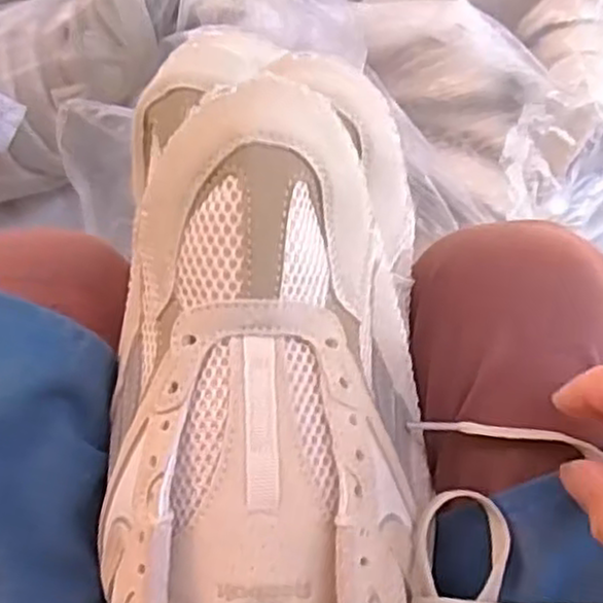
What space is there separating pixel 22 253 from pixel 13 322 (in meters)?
0.04

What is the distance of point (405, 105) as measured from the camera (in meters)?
0.56

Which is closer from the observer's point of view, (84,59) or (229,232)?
(229,232)

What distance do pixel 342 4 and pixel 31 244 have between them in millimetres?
320

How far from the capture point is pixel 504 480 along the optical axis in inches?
11.28

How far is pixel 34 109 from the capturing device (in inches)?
25.56

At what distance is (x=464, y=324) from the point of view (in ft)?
0.98

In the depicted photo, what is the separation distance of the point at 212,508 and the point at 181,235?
0.301ft

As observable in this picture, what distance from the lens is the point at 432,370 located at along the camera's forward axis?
0.30 metres

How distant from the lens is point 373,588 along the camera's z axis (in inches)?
9.24

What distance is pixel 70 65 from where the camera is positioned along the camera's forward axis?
0.63m

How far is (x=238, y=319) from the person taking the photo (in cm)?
24.8

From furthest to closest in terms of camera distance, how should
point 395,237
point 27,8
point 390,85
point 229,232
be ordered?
point 27,8
point 390,85
point 395,237
point 229,232

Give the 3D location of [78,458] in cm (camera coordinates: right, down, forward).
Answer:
(-8.3, 5.9, 27.0)

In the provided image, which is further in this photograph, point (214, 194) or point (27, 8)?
point (27, 8)

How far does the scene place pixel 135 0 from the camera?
24.60 inches

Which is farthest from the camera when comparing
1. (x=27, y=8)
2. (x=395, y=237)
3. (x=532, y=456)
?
(x=27, y=8)

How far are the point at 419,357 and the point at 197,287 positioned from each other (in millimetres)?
107

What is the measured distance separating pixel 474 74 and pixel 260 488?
0.37m

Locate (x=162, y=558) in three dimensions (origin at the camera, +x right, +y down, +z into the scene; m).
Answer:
(-0.044, 0.080, 0.225)

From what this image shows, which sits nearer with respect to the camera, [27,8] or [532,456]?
[532,456]

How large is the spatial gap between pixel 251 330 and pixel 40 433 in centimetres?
8.8

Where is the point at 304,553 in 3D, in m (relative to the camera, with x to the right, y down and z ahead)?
(0.000, 0.080, 0.231)
